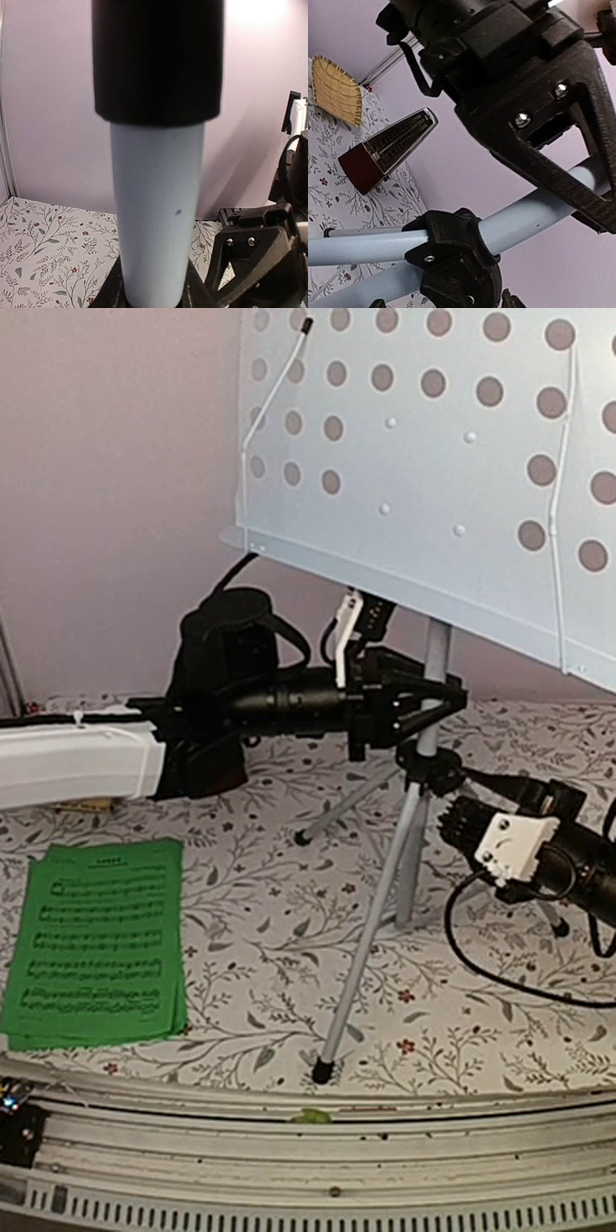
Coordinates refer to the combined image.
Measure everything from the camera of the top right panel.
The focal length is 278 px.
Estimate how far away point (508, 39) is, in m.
0.10
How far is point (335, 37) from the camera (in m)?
0.71
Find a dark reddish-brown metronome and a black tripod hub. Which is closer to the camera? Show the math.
Dark reddish-brown metronome: pixel (388, 149), depth ≈ 52.2 cm
Black tripod hub: pixel (457, 263), depth ≈ 11.4 cm
Comparison: 11.4 < 52.2
Closer to the camera: black tripod hub
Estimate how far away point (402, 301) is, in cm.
44.9
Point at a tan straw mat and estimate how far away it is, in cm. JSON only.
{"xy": [337, 90], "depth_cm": 66.7}
